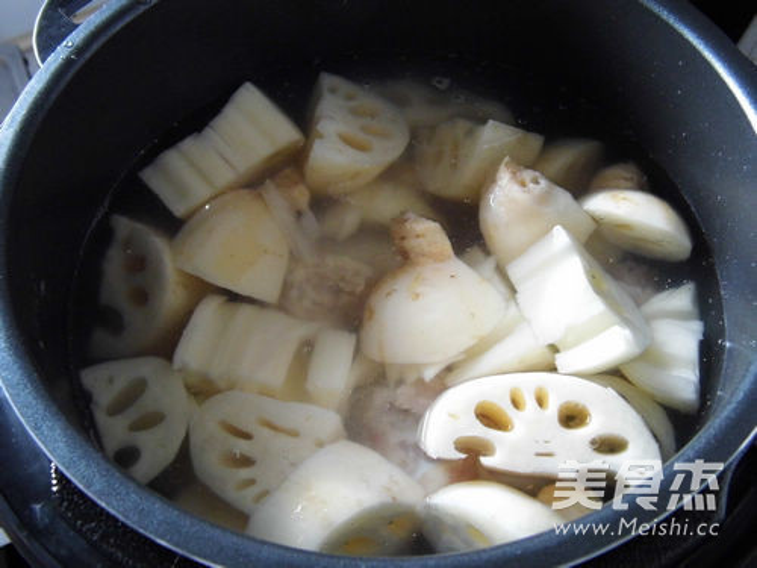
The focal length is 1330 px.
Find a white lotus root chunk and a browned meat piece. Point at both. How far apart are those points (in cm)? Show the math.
White lotus root chunk: at (533, 424), depth: about 41.1 cm
Browned meat piece: at (327, 290), depth: about 46.3 cm
Difference across the image: about 7.8 cm
Depth difference = 46.3 - 41.1 = 5.2 cm
Straight-line distance = sqrt(difference across the image^2 + depth difference^2) = sqrt(7.8^2 + 5.2^2) = 9.4 cm
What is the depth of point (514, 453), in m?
0.408
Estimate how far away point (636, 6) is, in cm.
46.1
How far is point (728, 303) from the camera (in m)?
0.466
